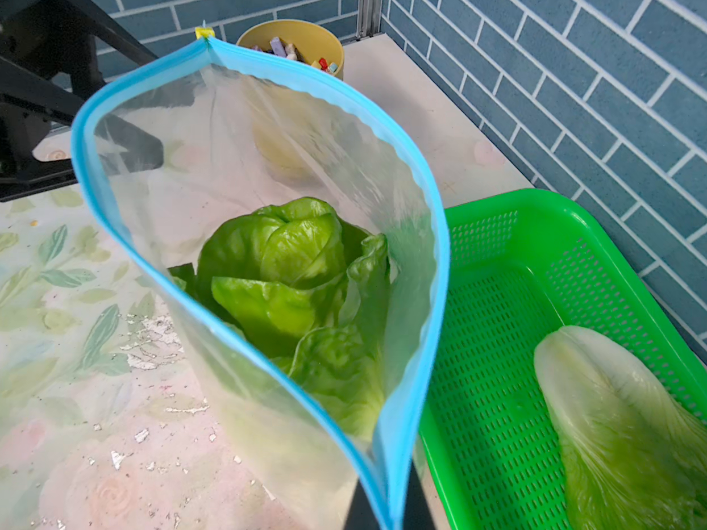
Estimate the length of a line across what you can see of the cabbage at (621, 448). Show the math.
Actual size: about 13.0 cm
Edge pixels: (567, 504), (672, 398)
Size in pixels = sqrt((672 - 567)^2 + (504 - 398)^2) = 149 px
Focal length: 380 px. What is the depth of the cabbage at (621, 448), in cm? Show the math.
Distance from the camera = focal length * actual size / size in pixels = 380 * 13.0 / 149 = 33.2 cm
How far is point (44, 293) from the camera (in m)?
0.41
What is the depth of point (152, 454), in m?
0.35
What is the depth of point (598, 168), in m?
0.50
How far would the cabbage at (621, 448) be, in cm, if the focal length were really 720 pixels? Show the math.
Distance from the camera = focal length * actual size / size in pixels = 720 * 13.0 / 149 = 62.8 cm
